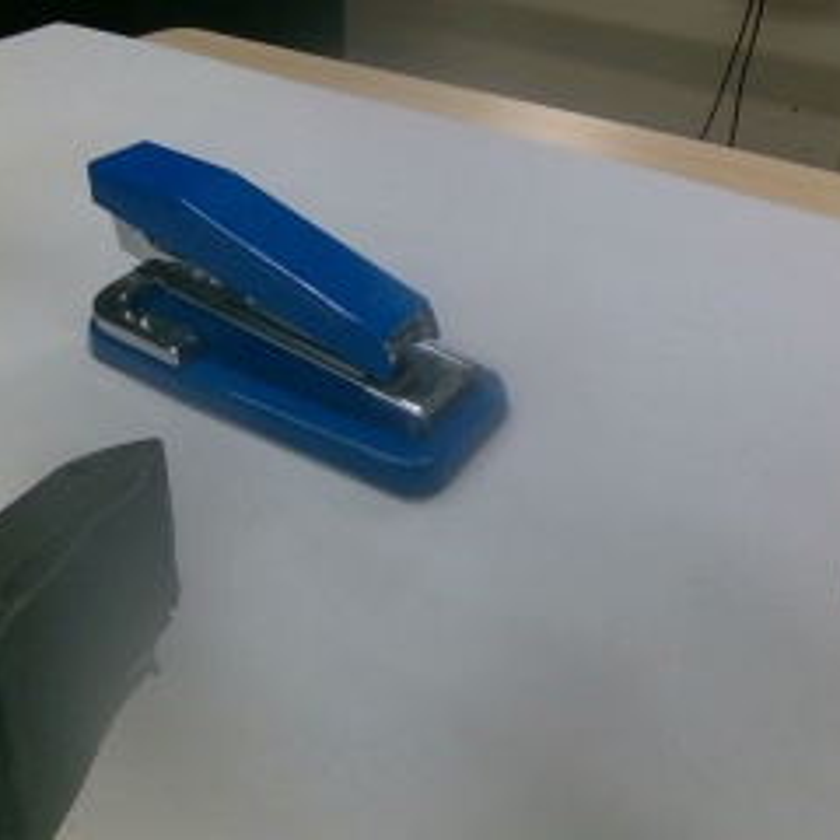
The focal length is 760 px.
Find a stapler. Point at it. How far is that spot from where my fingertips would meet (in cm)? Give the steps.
Where the fingertips would meet: at (507, 463), depth ≈ 11.2 cm
Stapler: at (253, 320), depth ≈ 21.8 cm
Ahead = object depth − fingertip depth = 21.8 − 11.2 = 10.6 cm
Right of the fingertips ≈ -6.4 cm
Down from the fingertips ≈ -3.5 cm
Distance = √(ahead² + right² + down²) = √(10.6² + (-6.4)² + (-3.5)²) = 12.9 cm
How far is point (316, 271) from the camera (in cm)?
19.9
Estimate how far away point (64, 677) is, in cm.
6.7
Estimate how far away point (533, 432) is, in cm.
21.6
